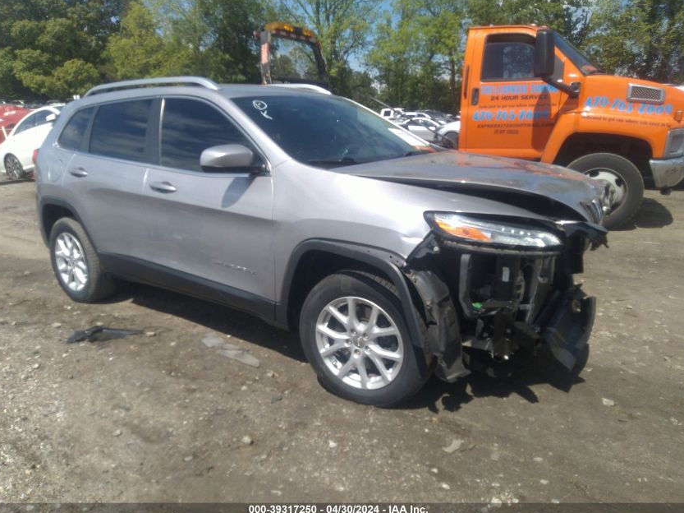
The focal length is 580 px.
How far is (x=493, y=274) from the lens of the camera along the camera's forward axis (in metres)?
2.97

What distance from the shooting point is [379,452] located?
9.64ft

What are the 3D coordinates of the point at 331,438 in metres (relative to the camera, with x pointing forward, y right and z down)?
(3.07, -0.06, 0.96)

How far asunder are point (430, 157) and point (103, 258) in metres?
2.75

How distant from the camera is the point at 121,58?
38.1 m

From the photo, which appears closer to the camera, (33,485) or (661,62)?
(33,485)

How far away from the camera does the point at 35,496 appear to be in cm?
270

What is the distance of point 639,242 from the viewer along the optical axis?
671 cm

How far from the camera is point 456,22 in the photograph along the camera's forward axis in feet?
122

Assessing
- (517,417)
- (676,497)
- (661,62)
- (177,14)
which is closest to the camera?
(676,497)

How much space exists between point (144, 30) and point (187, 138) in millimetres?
38231

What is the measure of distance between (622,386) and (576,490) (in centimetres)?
115

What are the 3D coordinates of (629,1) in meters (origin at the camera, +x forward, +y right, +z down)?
(23.41, 11.55, -10.24)

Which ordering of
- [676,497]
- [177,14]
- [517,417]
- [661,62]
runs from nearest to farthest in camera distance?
[676,497]
[517,417]
[661,62]
[177,14]

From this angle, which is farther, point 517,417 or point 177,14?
point 177,14

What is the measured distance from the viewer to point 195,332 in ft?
14.7

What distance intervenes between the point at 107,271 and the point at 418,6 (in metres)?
40.6

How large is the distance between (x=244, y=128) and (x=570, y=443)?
8.52 feet

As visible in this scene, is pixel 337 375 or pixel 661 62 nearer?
pixel 337 375

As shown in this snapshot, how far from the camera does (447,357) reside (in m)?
2.93

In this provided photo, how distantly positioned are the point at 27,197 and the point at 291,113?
9251 millimetres

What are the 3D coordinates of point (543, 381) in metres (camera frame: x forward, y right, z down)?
(3.61, 1.25, 0.78)

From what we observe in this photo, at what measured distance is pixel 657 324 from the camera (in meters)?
4.44
